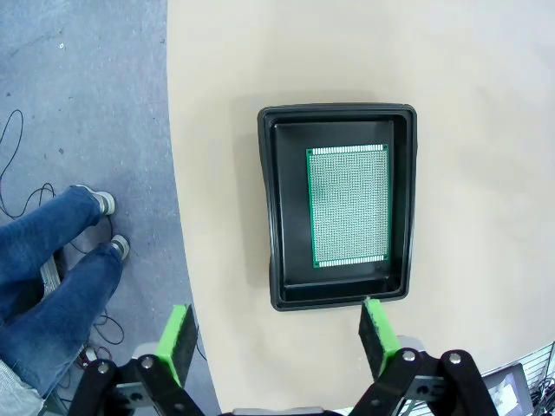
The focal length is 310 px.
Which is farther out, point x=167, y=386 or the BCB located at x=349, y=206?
BCB located at x=349, y=206
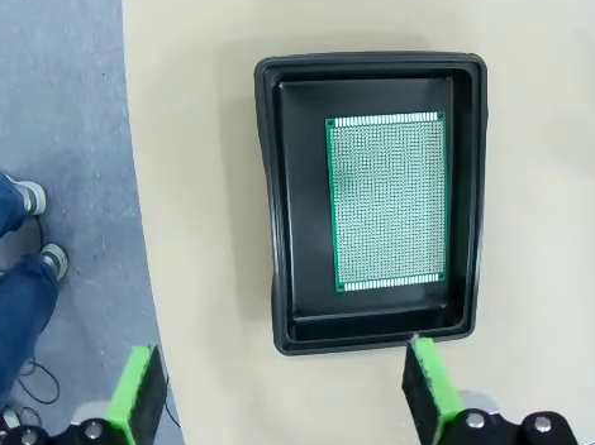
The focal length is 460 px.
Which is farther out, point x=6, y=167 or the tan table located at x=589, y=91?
point x=6, y=167
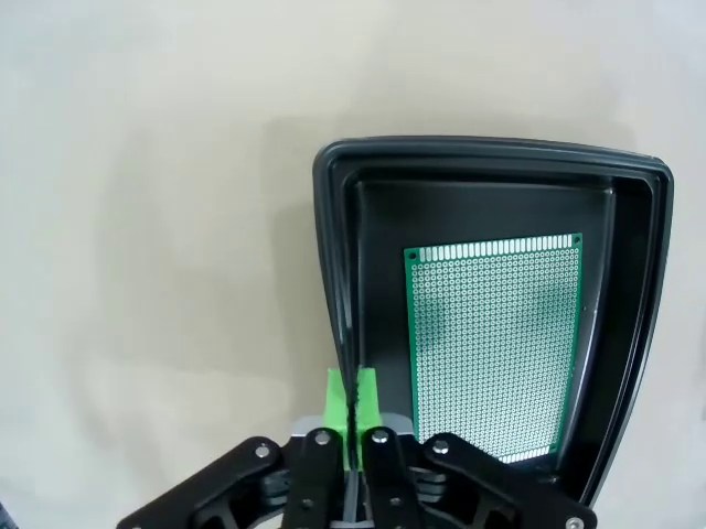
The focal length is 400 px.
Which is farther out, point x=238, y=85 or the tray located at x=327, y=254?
point x=238, y=85
